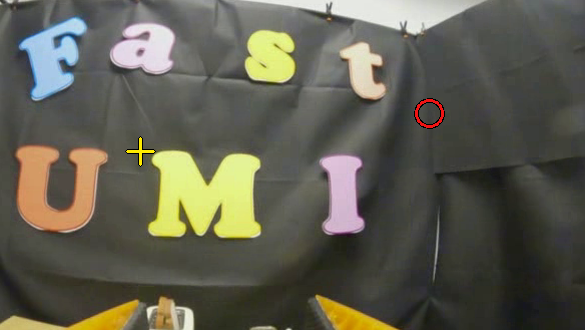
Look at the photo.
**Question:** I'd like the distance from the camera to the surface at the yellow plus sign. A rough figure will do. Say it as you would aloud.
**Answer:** Ninety-eight centimetres

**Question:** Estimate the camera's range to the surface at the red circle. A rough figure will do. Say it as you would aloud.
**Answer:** One hundred thirty centimetres

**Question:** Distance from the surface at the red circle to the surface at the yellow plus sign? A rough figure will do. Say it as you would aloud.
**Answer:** One hundred fourteen centimetres

